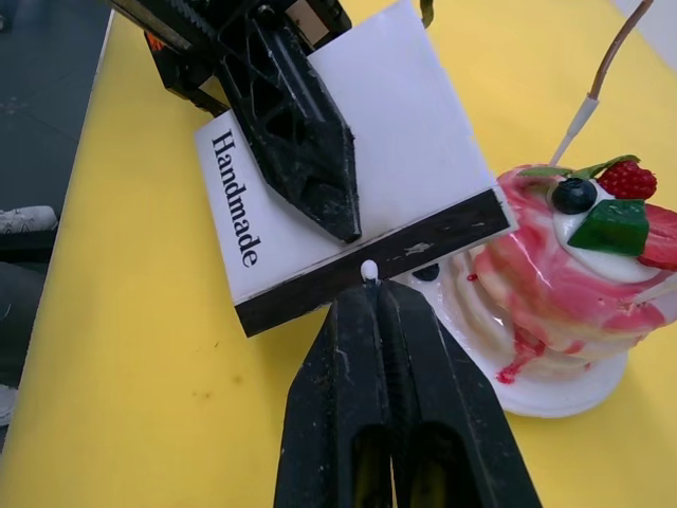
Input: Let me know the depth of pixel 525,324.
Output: 15.9 centimeters from the camera.
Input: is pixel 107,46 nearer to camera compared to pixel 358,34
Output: Nope
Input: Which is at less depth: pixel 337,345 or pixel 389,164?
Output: Pixel 337,345 sits closer.
